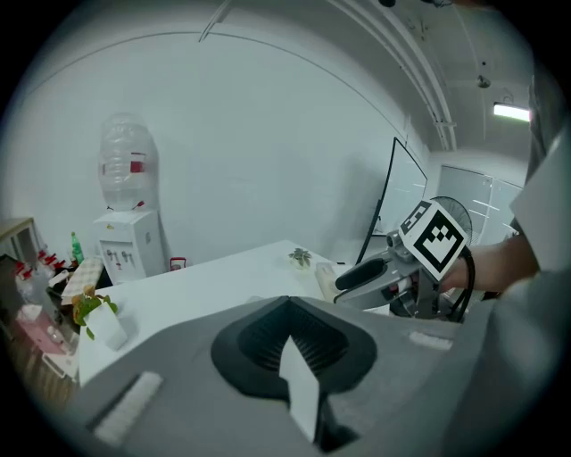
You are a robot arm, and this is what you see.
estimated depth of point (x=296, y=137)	83.0 centimetres
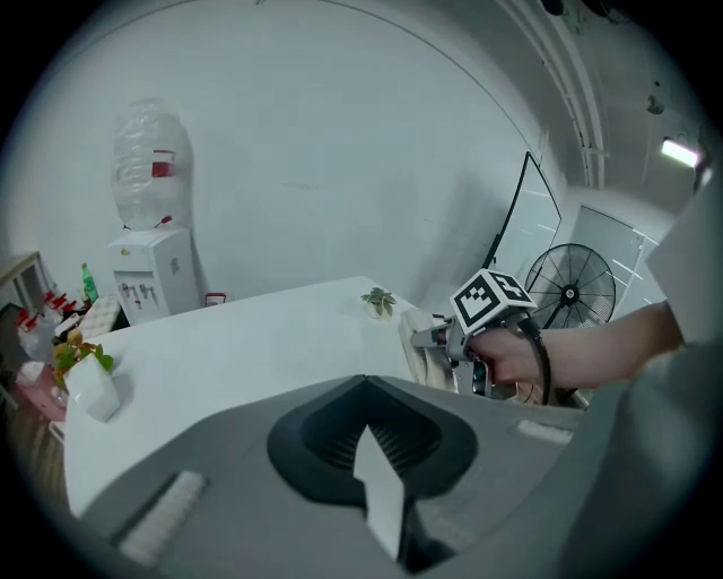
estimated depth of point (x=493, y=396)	16.2 centimetres
